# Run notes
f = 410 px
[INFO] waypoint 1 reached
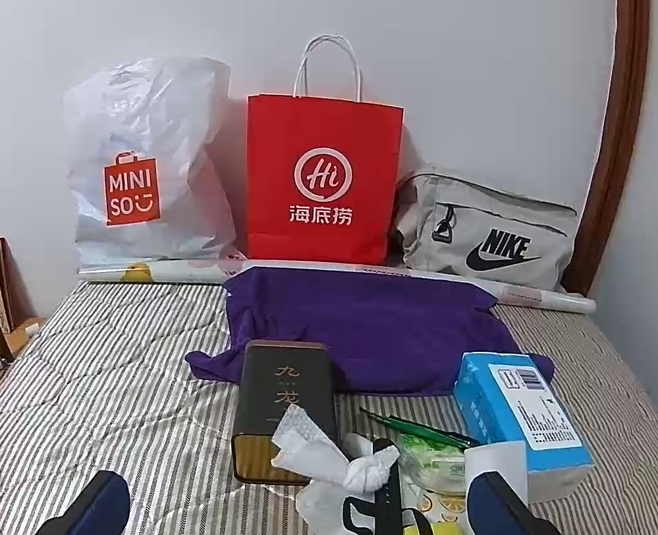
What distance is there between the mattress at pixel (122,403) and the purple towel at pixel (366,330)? about 0.304 meters
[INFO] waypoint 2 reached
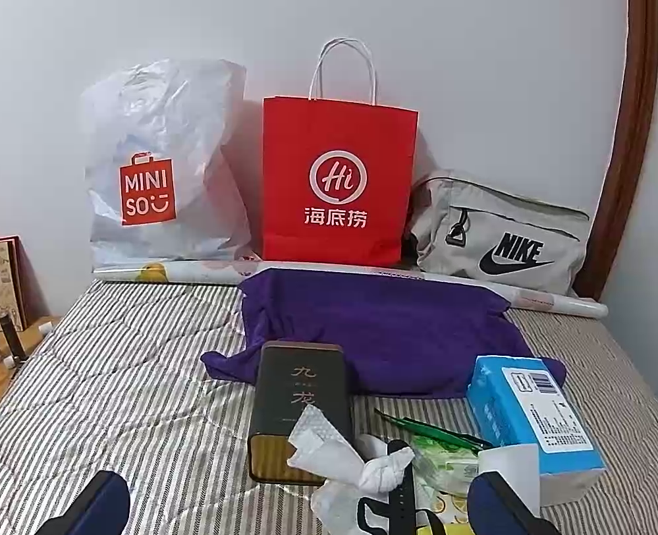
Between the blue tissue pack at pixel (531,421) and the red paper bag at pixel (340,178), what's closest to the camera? the blue tissue pack
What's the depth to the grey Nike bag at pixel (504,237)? about 0.629 meters
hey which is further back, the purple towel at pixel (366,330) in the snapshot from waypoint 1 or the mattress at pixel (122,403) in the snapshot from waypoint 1 the purple towel
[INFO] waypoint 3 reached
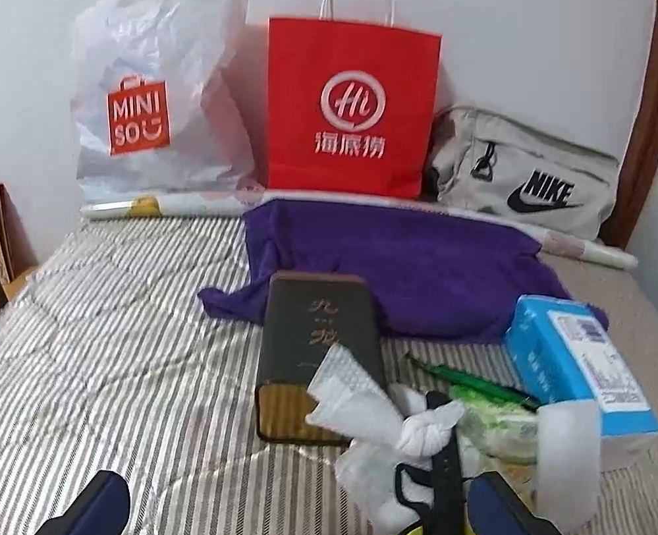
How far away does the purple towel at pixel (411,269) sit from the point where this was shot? about 0.453 meters
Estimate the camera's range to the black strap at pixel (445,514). about 0.191 meters
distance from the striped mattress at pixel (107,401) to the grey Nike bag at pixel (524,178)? about 0.596 meters
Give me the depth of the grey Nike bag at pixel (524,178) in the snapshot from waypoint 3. about 0.555 meters
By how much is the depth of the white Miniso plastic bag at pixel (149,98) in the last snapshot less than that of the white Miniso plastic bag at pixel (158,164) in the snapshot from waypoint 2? 0.079 meters
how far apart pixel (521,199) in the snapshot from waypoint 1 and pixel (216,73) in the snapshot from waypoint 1 about 0.529 meters
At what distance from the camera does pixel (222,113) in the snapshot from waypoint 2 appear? about 0.543 meters
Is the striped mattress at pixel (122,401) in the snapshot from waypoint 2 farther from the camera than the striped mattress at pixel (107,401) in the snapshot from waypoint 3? yes
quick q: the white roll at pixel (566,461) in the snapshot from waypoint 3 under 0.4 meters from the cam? yes
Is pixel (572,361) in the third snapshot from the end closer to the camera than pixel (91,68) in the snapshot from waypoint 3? no
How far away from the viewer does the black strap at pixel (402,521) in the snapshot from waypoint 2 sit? about 0.245 meters
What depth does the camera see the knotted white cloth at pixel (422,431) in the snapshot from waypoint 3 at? about 0.214 meters
